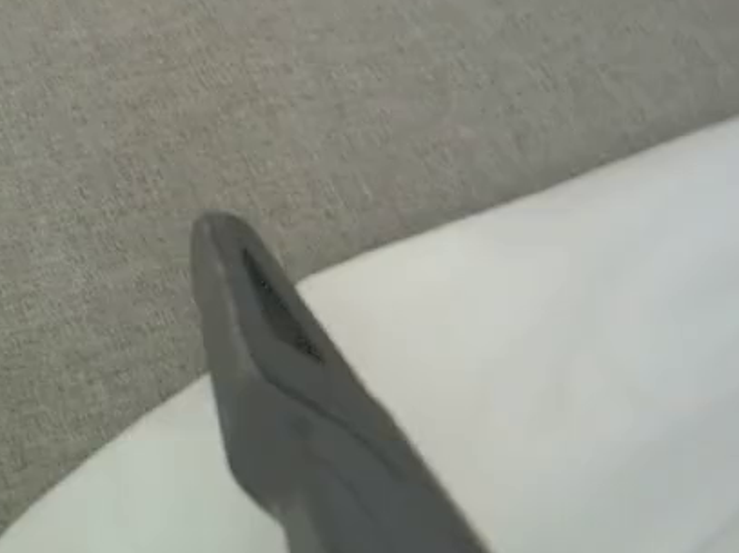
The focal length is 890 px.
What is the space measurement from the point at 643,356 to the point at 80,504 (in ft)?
0.401

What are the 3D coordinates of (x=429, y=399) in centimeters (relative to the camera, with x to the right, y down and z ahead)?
(1.0, 2.5, 20.3)

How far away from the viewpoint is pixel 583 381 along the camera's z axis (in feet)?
0.708

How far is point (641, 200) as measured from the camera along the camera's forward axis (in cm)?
23.0

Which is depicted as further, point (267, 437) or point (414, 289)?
point (414, 289)

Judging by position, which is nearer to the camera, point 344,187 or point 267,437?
point 267,437

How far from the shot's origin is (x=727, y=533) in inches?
8.64

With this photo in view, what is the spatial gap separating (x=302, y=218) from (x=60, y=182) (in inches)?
2.30

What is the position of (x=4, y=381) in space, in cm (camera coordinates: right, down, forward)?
(-7.6, 2.5, 18.7)

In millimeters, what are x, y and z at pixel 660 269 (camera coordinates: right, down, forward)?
(60, -3, 227)

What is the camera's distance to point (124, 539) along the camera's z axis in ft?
0.563

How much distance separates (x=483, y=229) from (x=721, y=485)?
67 millimetres

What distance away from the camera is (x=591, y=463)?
212 millimetres

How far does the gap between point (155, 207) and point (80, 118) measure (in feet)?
0.096

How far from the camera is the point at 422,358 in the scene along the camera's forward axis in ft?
0.675

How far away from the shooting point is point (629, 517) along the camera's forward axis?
0.695 feet

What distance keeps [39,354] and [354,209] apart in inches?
3.30

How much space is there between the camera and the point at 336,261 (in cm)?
22.2

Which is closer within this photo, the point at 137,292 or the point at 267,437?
the point at 267,437

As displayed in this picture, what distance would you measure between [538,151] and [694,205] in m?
0.037

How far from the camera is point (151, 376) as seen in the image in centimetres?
19.9
